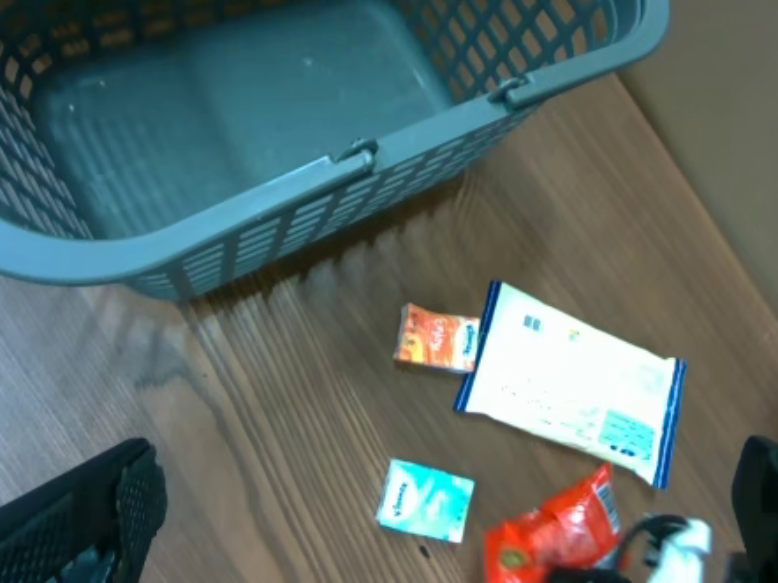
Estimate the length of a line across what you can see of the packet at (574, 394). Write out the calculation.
Actual size ≈ 12.1 cm
Opposite edges: (557, 441), (599, 331)
Size in the image = sqrt((599 - 557)^2 + (441 - 331)^2) = 118 px
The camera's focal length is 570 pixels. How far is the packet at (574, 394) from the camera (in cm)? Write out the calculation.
Depth = focal length * actual size / size in the image = 570 * 12.1 / 118 = 58.4 cm
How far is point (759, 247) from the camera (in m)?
0.712
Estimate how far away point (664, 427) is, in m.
0.588
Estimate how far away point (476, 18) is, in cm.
52.2
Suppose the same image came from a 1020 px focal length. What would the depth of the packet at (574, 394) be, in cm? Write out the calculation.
Depth = focal length * actual size / size in the image = 1020 * 12.1 / 118 = 104.6 cm
